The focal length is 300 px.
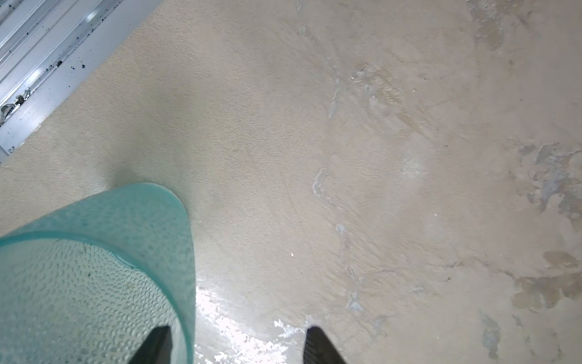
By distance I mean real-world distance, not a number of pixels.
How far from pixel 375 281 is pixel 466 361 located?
103 mm

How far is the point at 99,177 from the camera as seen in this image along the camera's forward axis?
0.176m

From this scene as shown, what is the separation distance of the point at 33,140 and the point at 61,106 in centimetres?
2.7

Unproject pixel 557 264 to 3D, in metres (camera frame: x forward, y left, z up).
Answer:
(0.267, -0.195, -0.057)

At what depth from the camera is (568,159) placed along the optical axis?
251 millimetres

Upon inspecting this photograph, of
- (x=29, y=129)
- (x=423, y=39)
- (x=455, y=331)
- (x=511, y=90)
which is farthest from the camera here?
(x=455, y=331)

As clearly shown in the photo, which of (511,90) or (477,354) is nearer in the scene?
(511,90)

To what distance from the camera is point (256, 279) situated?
0.213 meters

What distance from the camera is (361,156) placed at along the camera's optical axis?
21.4cm

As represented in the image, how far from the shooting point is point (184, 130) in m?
0.183

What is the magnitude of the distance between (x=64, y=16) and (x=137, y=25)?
53 millimetres

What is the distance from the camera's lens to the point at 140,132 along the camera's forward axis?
0.177 meters

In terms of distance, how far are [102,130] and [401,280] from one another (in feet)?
0.752

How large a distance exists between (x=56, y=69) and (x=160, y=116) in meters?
0.071

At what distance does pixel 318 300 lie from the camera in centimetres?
22.7

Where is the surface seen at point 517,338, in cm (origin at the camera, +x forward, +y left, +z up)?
(27.3, -17.1, -11.3)

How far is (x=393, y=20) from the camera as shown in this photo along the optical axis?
20.3 cm

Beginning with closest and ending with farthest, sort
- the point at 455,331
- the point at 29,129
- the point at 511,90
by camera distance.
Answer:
the point at 29,129, the point at 511,90, the point at 455,331

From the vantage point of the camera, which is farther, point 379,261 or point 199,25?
point 379,261

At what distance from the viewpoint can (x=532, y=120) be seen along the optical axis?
239mm

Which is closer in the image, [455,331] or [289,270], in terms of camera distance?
[289,270]

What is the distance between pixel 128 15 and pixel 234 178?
114 millimetres

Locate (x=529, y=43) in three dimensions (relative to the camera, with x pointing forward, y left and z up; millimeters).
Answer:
(227, -154, 86)
